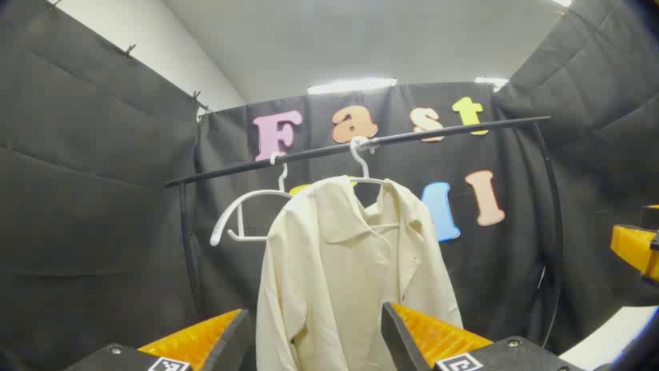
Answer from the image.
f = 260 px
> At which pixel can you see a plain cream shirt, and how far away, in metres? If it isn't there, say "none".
(345,291), 0.38 meters
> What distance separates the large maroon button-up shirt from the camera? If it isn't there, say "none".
none
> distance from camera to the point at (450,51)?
2.11 meters
